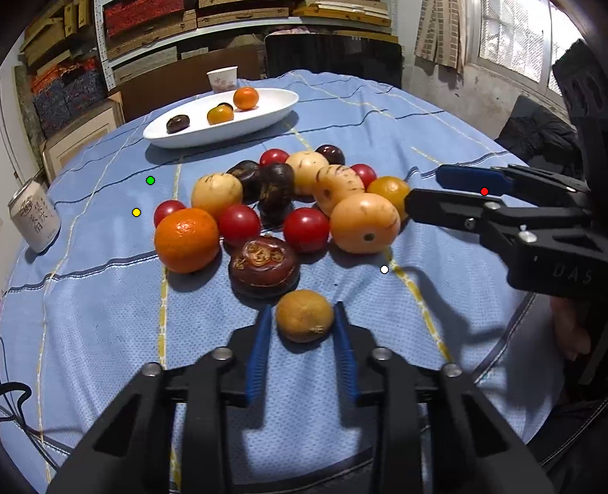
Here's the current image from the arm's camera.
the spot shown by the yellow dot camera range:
20 centimetres
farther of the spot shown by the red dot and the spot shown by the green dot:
the spot shown by the green dot
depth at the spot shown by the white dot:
15 centimetres
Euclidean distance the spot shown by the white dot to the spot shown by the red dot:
9 centimetres
